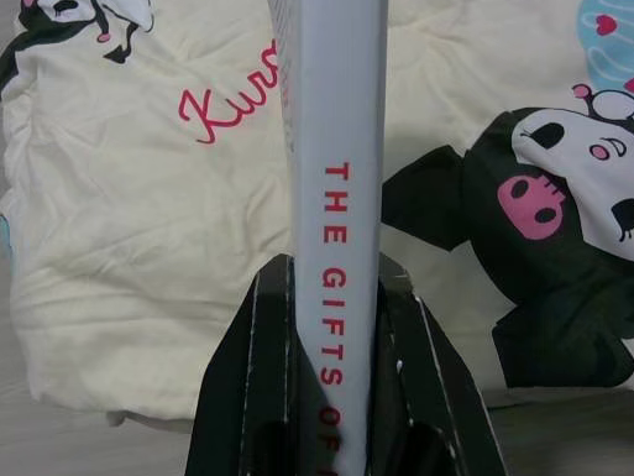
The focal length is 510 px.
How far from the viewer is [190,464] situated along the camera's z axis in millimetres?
62

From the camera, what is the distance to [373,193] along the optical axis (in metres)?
0.073

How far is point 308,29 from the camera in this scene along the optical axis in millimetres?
71

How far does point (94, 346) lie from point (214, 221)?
127 millimetres

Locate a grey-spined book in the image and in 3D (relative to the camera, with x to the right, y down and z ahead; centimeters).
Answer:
(330, 166), at (0.2, -1.0, 7.3)

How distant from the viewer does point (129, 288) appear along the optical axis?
1.119 feet

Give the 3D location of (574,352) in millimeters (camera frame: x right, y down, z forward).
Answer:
(145, 65, 294)

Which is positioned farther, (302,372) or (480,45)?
(480,45)

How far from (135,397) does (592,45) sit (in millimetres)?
375

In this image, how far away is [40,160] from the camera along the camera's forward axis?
1.237ft

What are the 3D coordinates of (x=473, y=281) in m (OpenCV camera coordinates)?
(0.093, 0.027, 0.308)

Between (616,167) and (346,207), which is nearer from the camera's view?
(346,207)

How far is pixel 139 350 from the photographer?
343 mm

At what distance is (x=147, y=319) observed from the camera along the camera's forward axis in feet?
1.127

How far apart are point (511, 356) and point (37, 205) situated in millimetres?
344

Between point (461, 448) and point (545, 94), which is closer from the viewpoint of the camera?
point (461, 448)

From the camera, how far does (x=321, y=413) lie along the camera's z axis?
3.08 inches

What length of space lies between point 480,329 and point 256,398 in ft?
0.871
